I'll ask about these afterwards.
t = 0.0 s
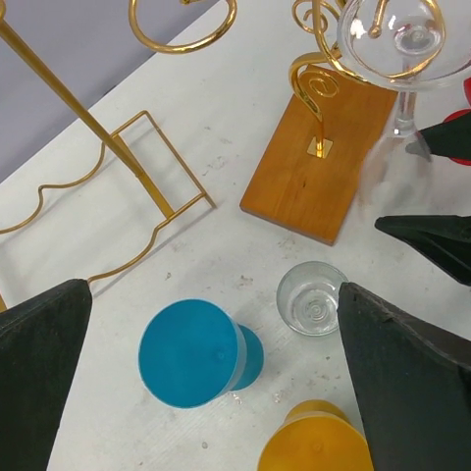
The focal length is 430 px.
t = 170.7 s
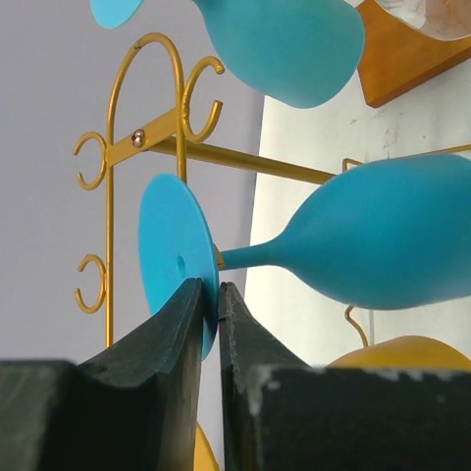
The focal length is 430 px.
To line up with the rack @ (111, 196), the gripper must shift left.
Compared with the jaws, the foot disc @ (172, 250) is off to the left.
